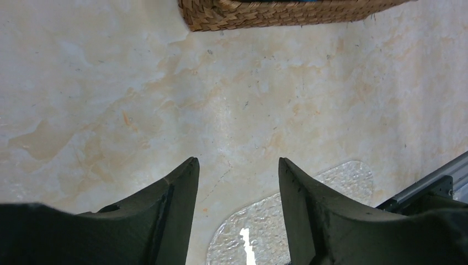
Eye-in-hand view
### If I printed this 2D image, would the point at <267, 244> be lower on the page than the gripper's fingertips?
yes

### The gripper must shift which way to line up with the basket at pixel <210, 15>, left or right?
left

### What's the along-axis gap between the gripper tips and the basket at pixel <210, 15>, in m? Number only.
0.120

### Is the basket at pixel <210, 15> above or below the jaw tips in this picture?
above

